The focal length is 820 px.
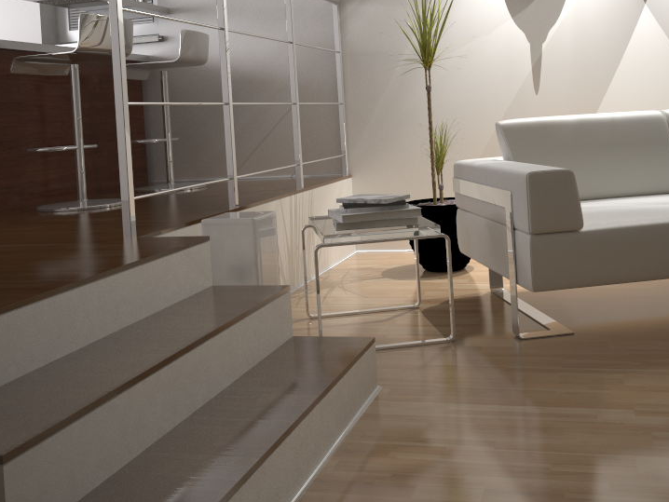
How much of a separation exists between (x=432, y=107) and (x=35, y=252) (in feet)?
8.74

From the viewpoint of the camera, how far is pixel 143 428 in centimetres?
171

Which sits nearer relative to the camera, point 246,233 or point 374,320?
point 246,233

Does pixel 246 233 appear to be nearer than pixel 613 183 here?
Yes

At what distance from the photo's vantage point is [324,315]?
3.31 metres

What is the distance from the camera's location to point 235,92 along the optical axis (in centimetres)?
488

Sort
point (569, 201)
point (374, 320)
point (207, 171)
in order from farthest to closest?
point (207, 171) > point (374, 320) > point (569, 201)

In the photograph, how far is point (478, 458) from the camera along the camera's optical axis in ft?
6.27

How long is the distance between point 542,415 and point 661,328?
91 centimetres

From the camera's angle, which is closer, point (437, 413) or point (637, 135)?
point (437, 413)

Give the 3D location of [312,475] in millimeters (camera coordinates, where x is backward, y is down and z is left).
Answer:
(-1884, 483, 45)

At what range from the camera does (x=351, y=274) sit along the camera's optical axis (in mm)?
4154

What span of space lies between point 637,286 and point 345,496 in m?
2.11

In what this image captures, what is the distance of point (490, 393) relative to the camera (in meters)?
2.32

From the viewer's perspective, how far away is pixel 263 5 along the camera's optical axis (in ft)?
15.5

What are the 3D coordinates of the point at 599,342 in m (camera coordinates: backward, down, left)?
(-2.71, 0.30, -0.87)

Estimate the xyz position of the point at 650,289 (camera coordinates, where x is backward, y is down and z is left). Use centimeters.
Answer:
(-338, 16, -131)

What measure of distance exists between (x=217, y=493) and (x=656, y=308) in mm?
2114

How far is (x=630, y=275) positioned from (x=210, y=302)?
4.45ft

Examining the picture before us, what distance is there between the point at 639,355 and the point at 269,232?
1243mm

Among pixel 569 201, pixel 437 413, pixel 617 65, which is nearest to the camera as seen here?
pixel 437 413

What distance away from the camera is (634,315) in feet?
9.83

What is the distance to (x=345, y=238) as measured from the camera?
8.98 ft
